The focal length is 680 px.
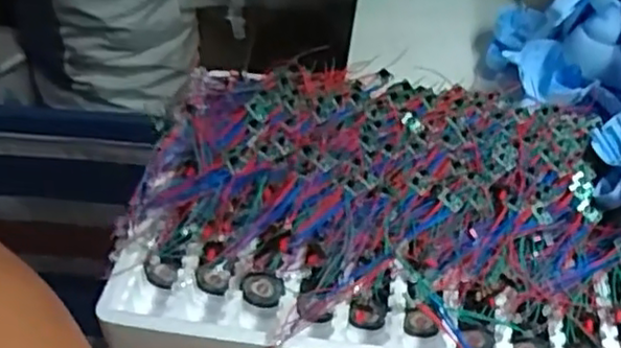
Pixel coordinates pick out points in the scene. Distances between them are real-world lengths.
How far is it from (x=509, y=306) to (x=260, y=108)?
22.3cm

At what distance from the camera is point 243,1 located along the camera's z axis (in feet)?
3.88

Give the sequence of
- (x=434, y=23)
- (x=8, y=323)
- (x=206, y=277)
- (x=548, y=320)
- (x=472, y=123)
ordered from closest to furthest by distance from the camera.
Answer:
(x=8, y=323)
(x=548, y=320)
(x=206, y=277)
(x=472, y=123)
(x=434, y=23)

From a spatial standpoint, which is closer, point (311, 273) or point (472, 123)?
point (311, 273)

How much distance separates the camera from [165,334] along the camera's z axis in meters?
0.39

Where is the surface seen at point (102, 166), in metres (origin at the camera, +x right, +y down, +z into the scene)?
(-0.316, -0.010, 1.091)

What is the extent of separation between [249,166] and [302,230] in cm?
5.9

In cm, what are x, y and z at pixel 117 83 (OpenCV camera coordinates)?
(-32.2, -15.2, 120.2)

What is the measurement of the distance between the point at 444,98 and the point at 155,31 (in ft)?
2.44

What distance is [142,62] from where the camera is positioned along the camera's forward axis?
1.18 meters

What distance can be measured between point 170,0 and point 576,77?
2.450 ft

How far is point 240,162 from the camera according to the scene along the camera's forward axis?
0.46m

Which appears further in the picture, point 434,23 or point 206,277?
point 434,23

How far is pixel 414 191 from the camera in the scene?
45.3cm

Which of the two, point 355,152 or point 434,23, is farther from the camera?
point 434,23

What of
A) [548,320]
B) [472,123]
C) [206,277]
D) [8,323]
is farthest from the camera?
[472,123]

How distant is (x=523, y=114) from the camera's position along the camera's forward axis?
50.4 cm

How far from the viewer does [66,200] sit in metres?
1.14

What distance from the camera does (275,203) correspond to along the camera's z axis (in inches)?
17.87

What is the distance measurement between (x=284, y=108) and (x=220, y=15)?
73.1 cm

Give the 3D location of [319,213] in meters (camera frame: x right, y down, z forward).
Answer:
(0.006, 0.026, 0.444)

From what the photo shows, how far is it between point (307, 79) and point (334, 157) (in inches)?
3.17

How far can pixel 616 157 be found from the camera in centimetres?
47.1
